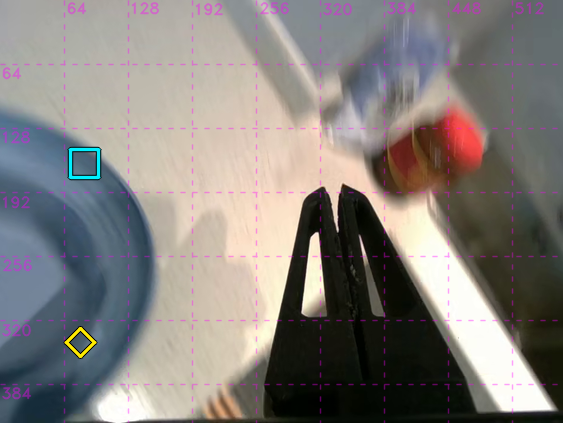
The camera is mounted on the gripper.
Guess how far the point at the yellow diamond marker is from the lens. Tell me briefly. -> Depth: 0.242 meters.
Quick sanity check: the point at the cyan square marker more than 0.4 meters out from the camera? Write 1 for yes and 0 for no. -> 0
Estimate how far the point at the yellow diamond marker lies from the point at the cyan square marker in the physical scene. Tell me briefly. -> Just about 0.118 meters.
